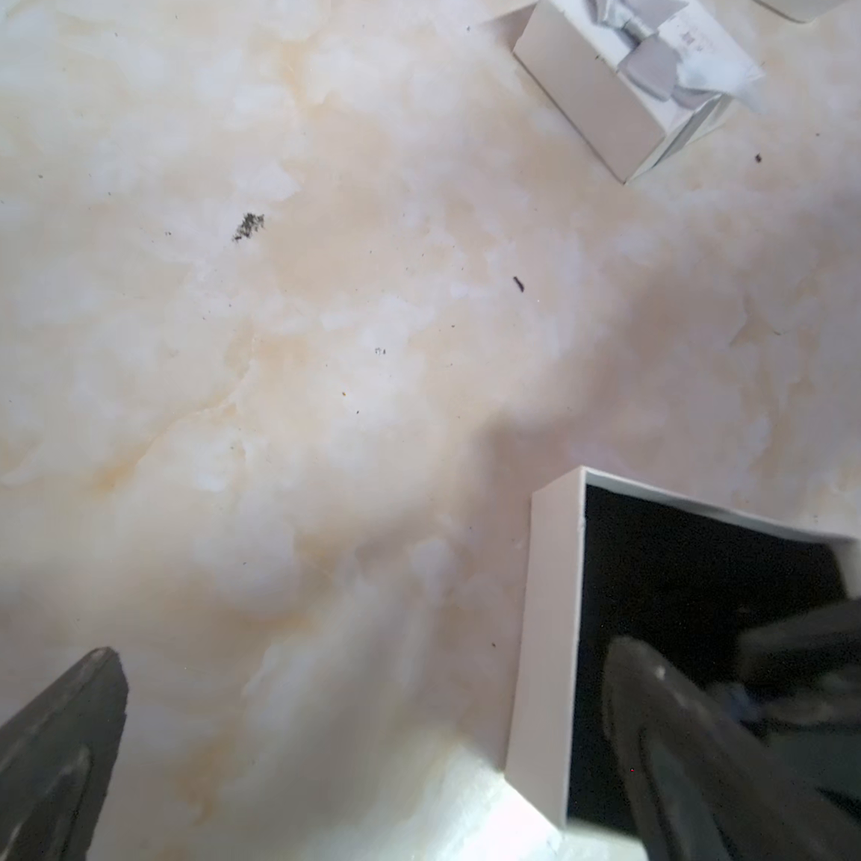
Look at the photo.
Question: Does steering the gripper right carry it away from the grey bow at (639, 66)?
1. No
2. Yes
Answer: 1. No

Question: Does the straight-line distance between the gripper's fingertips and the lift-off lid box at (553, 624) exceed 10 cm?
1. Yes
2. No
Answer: 2. No

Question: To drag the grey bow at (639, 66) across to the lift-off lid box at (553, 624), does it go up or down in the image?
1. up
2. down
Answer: 2. down

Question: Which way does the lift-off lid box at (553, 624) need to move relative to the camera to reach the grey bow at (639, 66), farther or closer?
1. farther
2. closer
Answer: 1. farther

